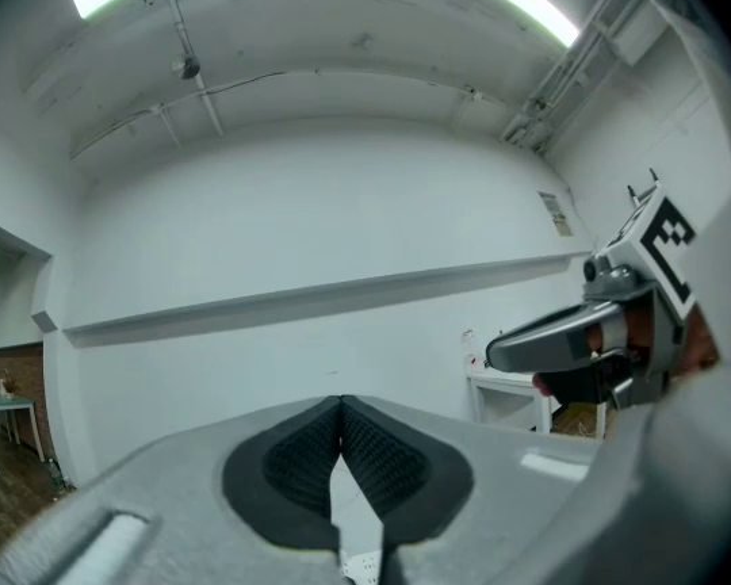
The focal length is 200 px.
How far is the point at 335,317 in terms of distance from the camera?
124.9cm

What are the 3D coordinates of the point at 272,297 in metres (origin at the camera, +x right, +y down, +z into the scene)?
(-0.561, 0.027, 1.157)

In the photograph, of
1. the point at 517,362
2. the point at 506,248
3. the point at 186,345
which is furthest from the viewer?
the point at 506,248

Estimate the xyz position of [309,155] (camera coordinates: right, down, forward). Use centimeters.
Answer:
(-41.2, -108.3, 139.1)

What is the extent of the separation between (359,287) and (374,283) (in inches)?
4.01

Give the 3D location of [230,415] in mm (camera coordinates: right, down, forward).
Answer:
(-805, 754, 964)

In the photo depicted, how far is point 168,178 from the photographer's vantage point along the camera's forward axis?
115.0cm

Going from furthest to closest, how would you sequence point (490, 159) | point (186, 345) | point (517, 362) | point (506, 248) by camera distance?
point (490, 159)
point (506, 248)
point (186, 345)
point (517, 362)

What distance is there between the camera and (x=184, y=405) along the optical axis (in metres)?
0.913

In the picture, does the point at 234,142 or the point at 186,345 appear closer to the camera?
the point at 186,345

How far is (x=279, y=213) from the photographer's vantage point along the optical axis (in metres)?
1.212

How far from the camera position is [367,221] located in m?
1.299

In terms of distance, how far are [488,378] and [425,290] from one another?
2.248 ft

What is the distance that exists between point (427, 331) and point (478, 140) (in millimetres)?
2192

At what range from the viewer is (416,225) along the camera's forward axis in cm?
135.6

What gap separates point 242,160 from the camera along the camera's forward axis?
1.291 m

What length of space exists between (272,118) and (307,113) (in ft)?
1.078

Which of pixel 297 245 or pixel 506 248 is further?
pixel 506 248

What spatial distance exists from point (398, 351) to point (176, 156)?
253.7 centimetres

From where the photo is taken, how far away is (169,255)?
100.6cm

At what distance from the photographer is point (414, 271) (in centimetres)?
126.6

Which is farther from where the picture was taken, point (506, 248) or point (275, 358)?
point (506, 248)

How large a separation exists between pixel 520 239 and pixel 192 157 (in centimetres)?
291.6
